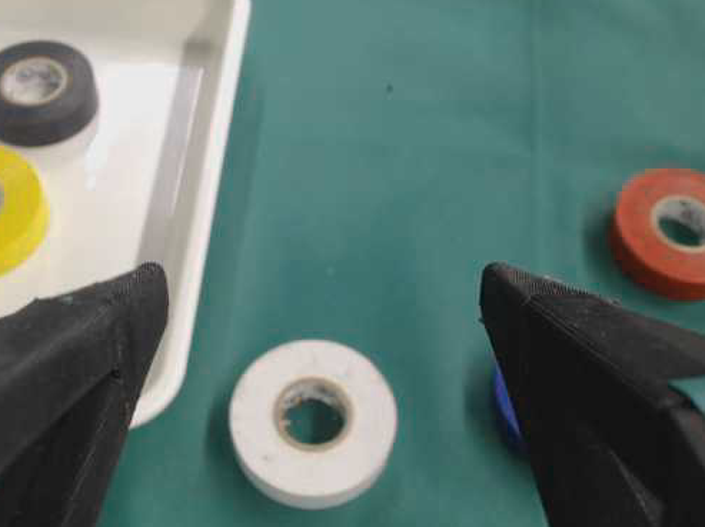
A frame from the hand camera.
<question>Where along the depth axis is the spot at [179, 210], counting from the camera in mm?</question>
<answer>480 mm</answer>
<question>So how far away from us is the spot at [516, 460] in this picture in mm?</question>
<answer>431 mm</answer>
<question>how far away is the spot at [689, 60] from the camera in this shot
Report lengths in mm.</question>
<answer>579 mm</answer>
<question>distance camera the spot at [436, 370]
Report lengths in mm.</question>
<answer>452 mm</answer>
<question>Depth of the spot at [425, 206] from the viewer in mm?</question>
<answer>504 mm</answer>
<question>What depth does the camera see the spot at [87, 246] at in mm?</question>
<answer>473 mm</answer>
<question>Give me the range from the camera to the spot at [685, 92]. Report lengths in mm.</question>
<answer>565 mm</answer>
